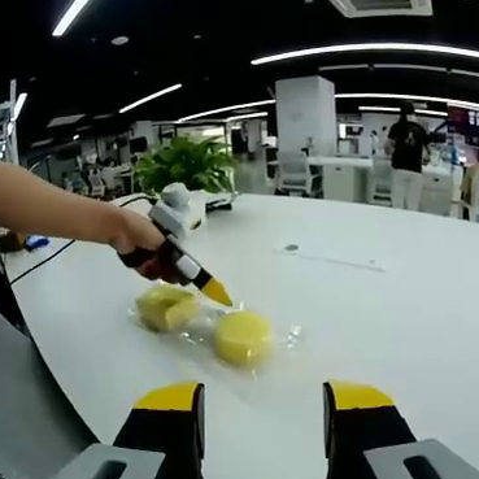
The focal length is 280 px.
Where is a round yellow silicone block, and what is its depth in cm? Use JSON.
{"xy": [242, 332], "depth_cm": 35.6}
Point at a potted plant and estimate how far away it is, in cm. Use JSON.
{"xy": [196, 164], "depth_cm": 85.3}
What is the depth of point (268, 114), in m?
5.226
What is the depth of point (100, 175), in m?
4.777
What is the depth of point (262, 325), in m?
0.369
